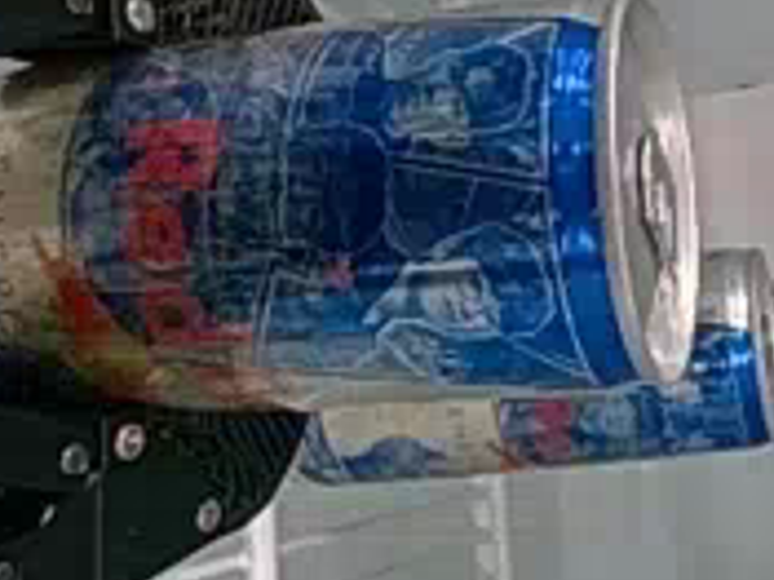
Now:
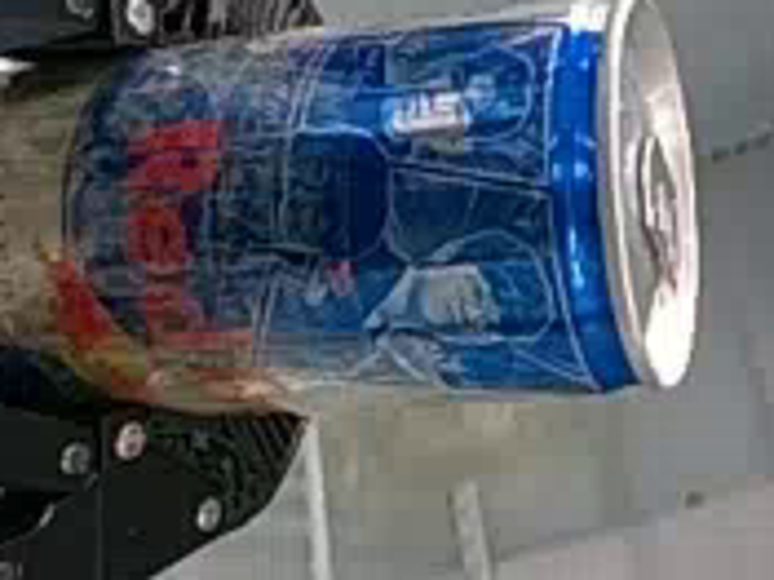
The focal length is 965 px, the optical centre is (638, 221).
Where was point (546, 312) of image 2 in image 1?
moved
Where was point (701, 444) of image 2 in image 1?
[764, 22]
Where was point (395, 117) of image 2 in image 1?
moved
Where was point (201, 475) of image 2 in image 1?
on the gripper
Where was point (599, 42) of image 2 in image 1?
moved
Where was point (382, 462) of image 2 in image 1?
out of view
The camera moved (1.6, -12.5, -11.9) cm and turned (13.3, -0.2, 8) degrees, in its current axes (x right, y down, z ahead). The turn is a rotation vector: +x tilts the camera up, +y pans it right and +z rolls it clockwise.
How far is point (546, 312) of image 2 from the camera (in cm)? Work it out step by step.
Same point in image 1: it moved, so can't triangulate
Depth by eye ≈ 11.2 cm
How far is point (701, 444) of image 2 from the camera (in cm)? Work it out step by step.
Same point in image 1: (764, 22)
Lens distortion: small
Without the rotation = (764, 22) rotated by (-13.3, 0.2, -8) degrees = (752, 233)
Disparity in y = 233 − 444 = -211 px
Pixels from centre = 233 − 221 = 12 px
Depth = (focal length × move down − pixels from centre × move ahead) ÷ disparity = (965 × (-12.5) − 12 × (-11.9)) ÷ (-211) = (-12062.5 − (-142.8)) ÷ (-211) = -11919.7 ÷ (-211) = 56.5 cm
